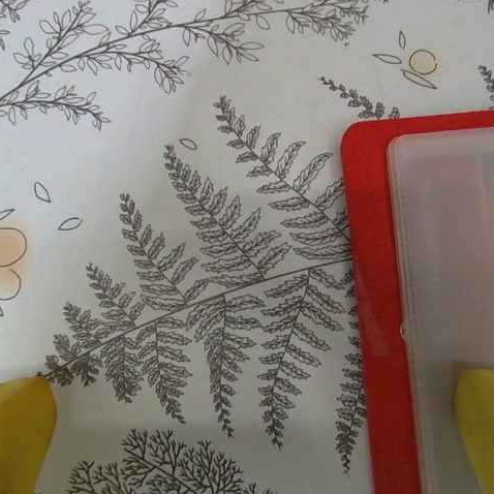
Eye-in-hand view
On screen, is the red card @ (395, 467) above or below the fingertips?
Below.
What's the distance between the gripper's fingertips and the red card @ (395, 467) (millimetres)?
41 mm.
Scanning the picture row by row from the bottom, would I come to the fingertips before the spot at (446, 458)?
No.
